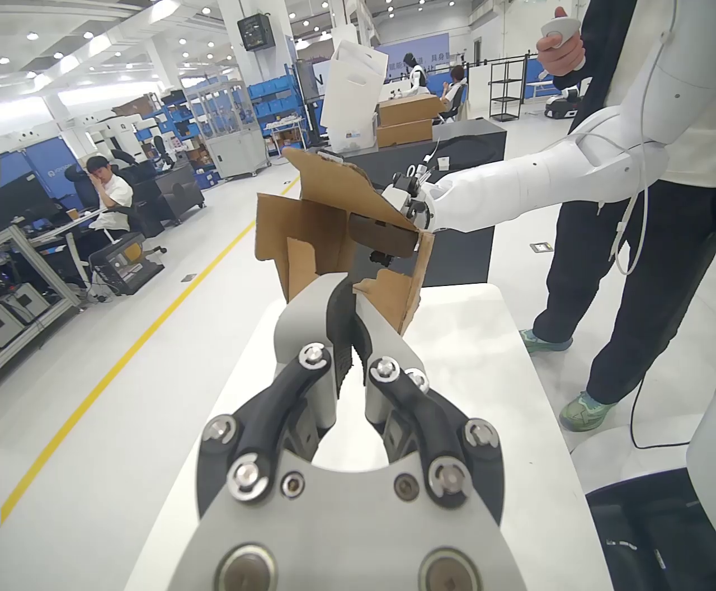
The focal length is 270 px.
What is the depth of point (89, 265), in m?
2.35
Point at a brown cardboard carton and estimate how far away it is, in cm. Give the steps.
Location: (406, 109)
Edges: (379, 114), (442, 104)
Span in pixels = sqrt((442 - 379)^2 + (114 - 104)^2) = 64 px
Real span: about 22.6 cm
Depth = focal length * real span / span in pixels = 270 * 22.6 / 64 = 95.3 cm
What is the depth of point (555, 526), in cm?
28.9
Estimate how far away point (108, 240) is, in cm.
247.9
